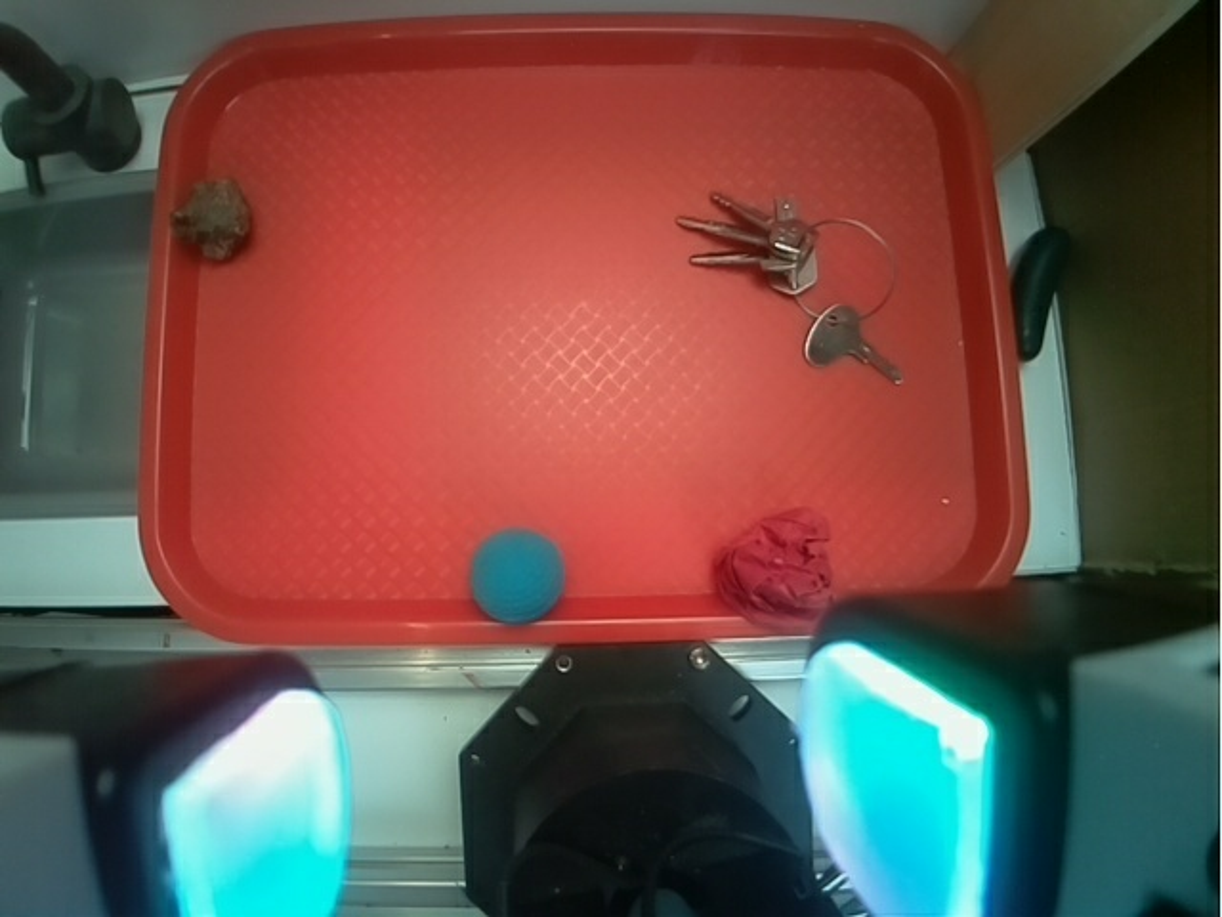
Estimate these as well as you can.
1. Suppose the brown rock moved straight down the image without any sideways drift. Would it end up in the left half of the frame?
yes
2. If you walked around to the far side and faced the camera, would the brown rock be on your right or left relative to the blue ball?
right
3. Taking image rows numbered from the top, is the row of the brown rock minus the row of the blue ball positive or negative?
negative
